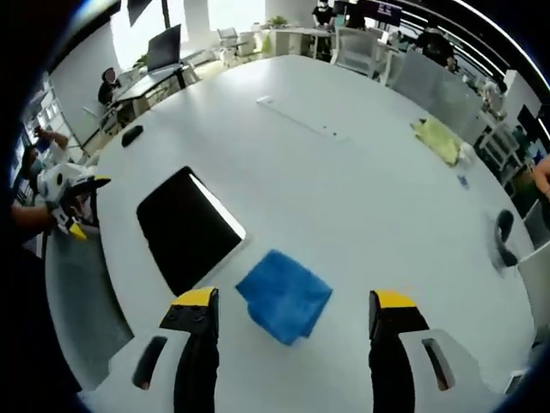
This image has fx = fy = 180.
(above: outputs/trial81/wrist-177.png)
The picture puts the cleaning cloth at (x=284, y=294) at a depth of 22.5 cm.
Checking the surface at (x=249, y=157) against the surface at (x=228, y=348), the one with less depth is the surface at (x=228, y=348).
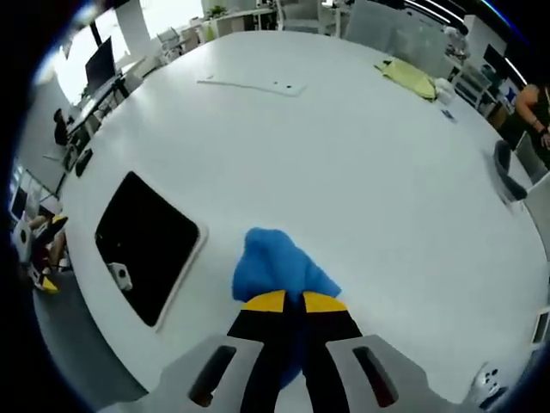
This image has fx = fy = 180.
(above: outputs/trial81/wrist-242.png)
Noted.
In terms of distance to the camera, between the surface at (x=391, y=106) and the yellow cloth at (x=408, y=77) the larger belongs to the yellow cloth at (x=408, y=77).
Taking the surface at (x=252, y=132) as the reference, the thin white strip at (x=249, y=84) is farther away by 6.3 cm.
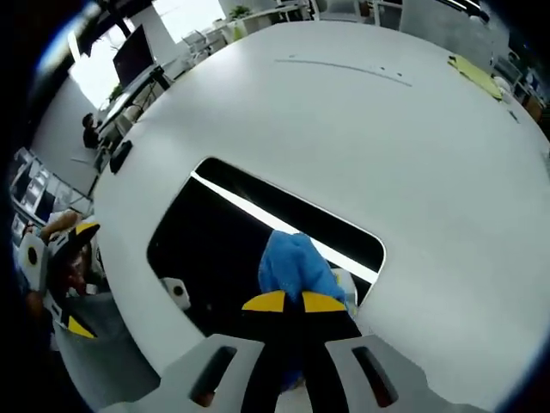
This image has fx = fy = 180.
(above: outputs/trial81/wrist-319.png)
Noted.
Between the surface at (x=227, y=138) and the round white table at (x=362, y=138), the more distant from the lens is the surface at (x=227, y=138).
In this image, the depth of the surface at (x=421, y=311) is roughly 10.2 cm.
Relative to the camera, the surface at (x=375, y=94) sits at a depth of 20.1 cm.
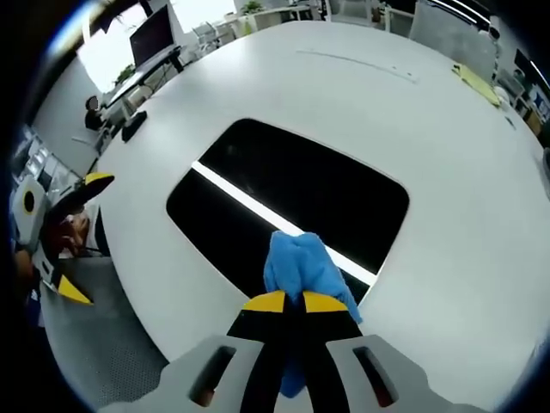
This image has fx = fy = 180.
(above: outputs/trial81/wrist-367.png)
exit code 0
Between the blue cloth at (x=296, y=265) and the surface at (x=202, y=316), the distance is 11.0 cm.
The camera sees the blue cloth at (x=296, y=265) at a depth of 11.2 cm.
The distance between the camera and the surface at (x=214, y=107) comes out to 25.6 cm.
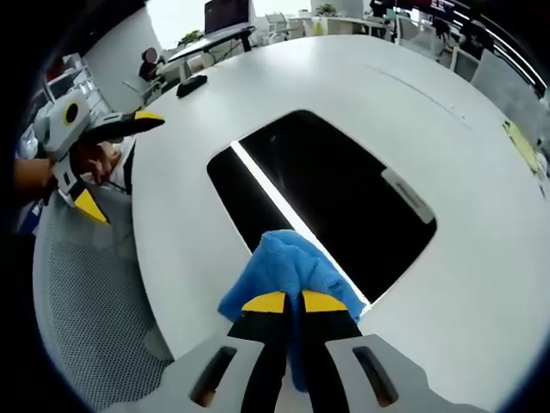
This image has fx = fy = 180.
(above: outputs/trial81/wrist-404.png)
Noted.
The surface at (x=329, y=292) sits 10.5 cm from the camera.
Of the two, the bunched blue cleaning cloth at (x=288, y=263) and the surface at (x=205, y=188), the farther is the surface at (x=205, y=188).
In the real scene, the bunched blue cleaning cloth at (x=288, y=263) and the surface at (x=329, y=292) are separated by 3.4 cm, point to point.
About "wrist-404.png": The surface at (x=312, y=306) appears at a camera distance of 8.5 cm.
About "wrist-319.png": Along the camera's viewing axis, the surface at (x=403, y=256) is 12.5 cm out.
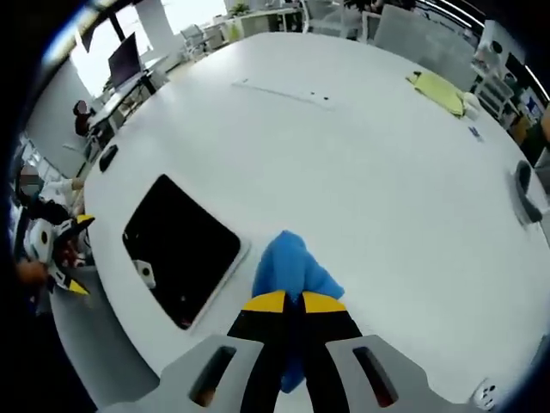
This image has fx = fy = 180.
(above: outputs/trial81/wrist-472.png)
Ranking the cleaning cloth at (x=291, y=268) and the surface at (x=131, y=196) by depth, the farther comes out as the surface at (x=131, y=196).
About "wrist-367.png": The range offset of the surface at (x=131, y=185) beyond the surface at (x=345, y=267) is 9.8 cm.
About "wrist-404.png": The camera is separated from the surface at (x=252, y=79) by 32.5 cm.
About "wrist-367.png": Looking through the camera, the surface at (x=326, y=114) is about 20.4 cm away.
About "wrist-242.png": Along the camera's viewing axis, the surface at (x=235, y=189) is 22.0 cm out.
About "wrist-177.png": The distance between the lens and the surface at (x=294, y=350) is 19.6 cm.
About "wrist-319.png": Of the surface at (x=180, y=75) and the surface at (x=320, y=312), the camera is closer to the surface at (x=320, y=312).
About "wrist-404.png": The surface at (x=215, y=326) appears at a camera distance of 12.9 cm.
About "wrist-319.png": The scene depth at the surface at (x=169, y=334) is 13.9 cm.
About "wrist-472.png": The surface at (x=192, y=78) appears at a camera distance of 46.6 cm.
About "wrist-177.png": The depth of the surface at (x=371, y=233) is 28.4 cm.
